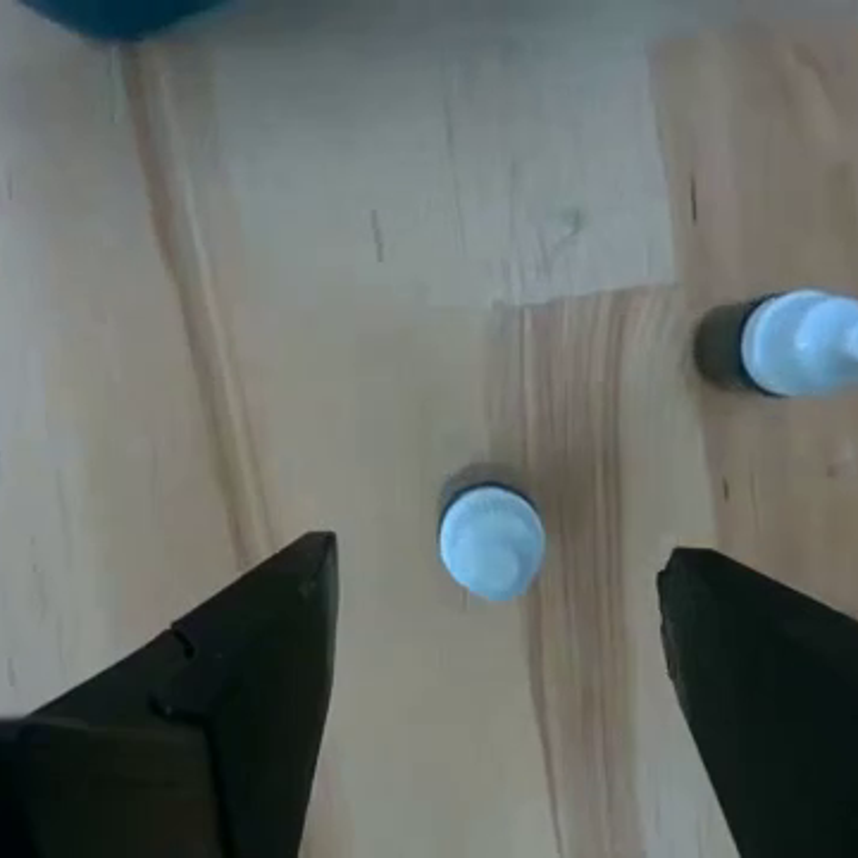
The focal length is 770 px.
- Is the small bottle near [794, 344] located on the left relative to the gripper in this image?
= Nope.
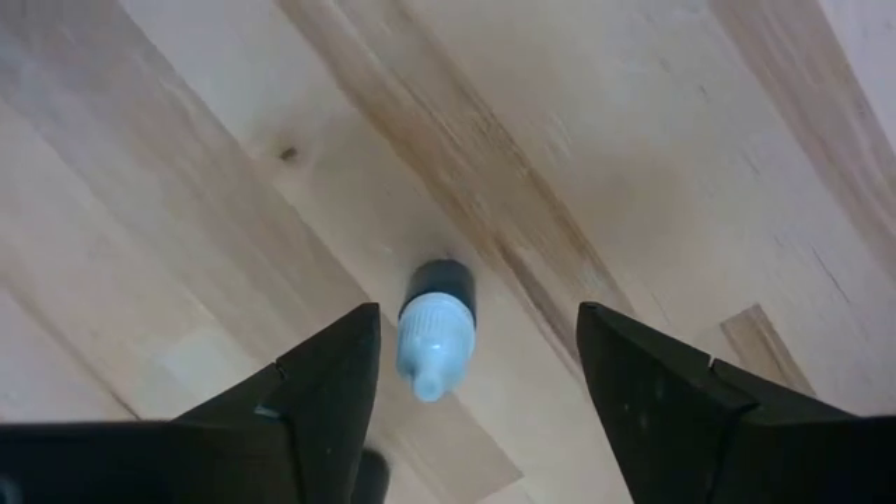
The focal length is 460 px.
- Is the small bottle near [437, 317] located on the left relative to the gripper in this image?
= Yep.
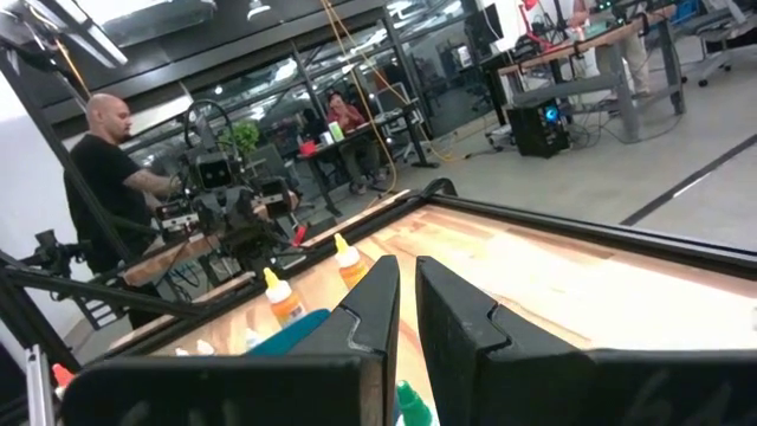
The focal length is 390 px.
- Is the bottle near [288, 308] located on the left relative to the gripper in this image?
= Yep.
